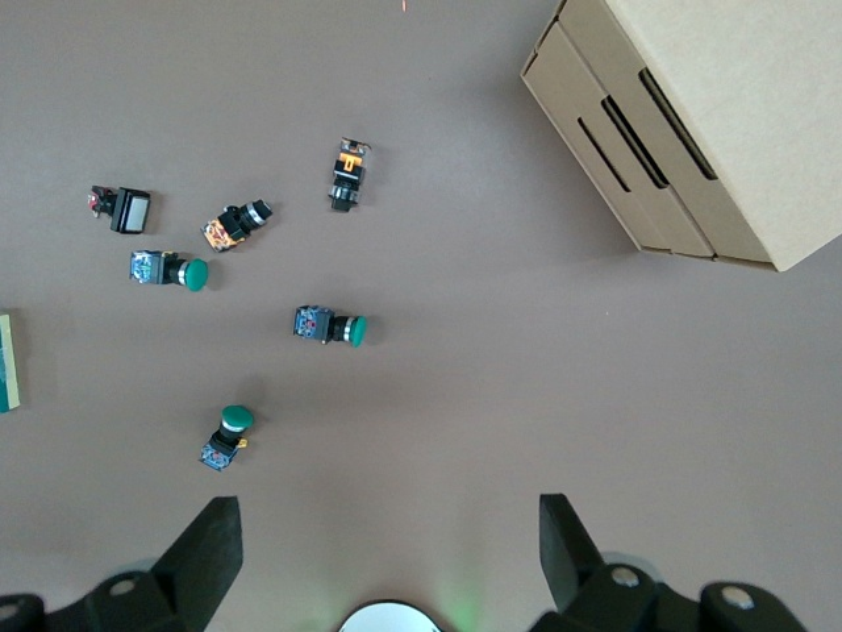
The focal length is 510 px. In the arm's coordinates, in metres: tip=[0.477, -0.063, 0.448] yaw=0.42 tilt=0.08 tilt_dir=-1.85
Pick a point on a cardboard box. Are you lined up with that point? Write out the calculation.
Cardboard box: at (697, 111)
Going straight down, the gripper lands at: (430, 301)
Offset right in the picture ≈ 0.181 m
Offset up in the picture ≈ 0.159 m
Picture right, in the arm's axes = (cos(yaw), sin(yaw)) = (cos(0.42), sin(0.42)) = (0.913, 0.408)
Picture up, in the arm's axes = (-sin(yaw), cos(yaw)) = (-0.408, 0.913)
Move = offset right × picture right + offset up × picture up = 0.181 × (0.913, 0.408) + 0.159 × (-0.408, 0.913) = (0.100, 0.219) m
Goal = tip + move = (0.477, -0.063) + (0.100, 0.219) = (0.577, 0.156) m
Distance to move = √(0.100² + 0.219²) = 0.241 m
Lined up (within 0.02 m)? 0.241 ≥ 0.02, so no
